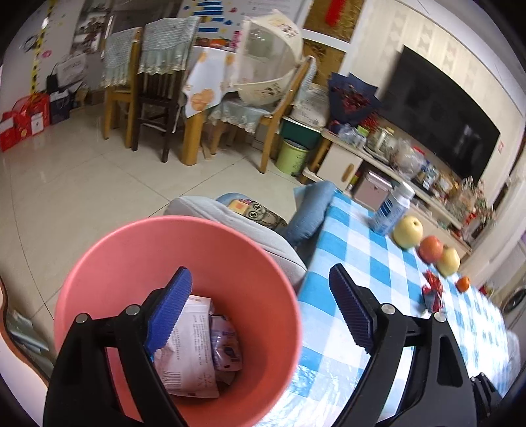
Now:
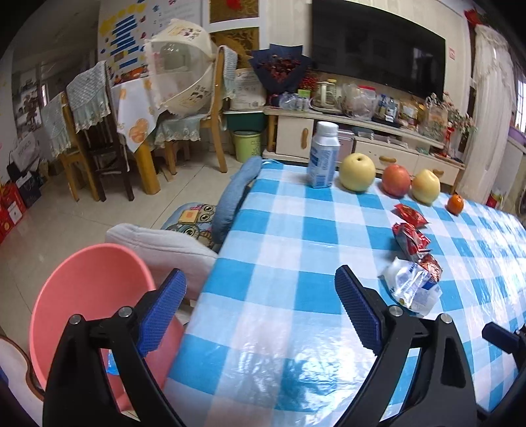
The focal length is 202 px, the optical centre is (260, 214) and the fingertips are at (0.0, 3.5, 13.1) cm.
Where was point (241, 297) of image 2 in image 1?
[331, 312]
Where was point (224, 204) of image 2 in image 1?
[308, 219]
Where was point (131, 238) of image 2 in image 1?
[219, 220]
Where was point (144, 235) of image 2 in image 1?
[239, 222]
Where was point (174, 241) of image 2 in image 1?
[274, 242]
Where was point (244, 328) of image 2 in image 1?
[334, 340]
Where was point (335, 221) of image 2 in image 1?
[389, 268]
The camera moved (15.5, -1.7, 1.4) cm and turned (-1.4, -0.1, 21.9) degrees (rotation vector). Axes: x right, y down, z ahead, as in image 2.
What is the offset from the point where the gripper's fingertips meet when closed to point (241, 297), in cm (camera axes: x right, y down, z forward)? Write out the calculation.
Match in image 1: (331, 312)
Lens distortion: too large to triangulate
Estimated depth ≈ 21.7 cm
Right of the camera ≈ -2.1 cm
Down from the camera ≈ 9.4 cm
From the fingertips = (right, down, depth) - fingertips = (-2.1, 9.4, 21.7) - (0.0, 3.5, 13.1) = (-2.1, 5.9, 8.6) cm
Would closing now pinch that exact spot? no
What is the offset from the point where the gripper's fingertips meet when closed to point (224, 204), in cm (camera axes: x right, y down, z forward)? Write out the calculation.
Match in image 1: (308, 219)
Lens distortion: small
With the camera's turn undone = (308, 219) rotated by (1.4, 0.1, -21.9) degrees = (306, 196)
Disparity in x = 306 - 224 = 82 px
Pixels from centre = 306 - 260 = 46 px
Depth = (focal length * move right - pixels from centre * move ahead) / disparity = (202 * 15.5 - 46 * 1.4) / 82 = (3131 - 64.4) / 82 = 3066.6 / 82 = 37.4 cm
Right of the camera ≈ -6.7 cm
Down from the camera ≈ -2.0 cm
From the fingertips = (right, down, depth) - fingertips = (-6.7, -2.0, 37.4) - (0.0, 3.5, 13.1) = (-6.7, -5.5, 24.3) cm
Would closing now pinch that exact spot? no
